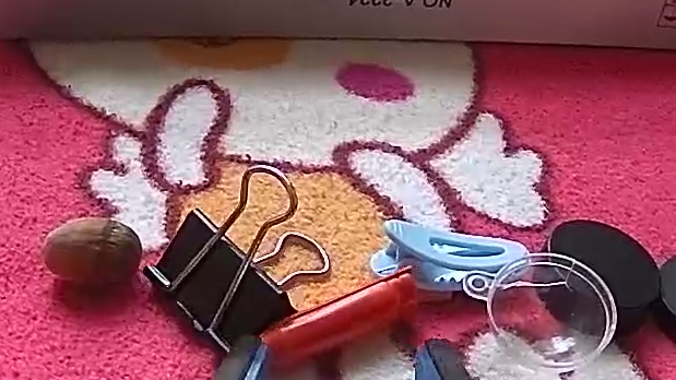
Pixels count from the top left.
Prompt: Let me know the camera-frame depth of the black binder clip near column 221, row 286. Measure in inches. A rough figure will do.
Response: approximately 7 inches

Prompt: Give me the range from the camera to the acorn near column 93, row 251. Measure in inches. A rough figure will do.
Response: approximately 7 inches

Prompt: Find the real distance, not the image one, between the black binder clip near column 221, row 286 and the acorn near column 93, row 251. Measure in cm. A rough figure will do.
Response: approximately 3 centimetres

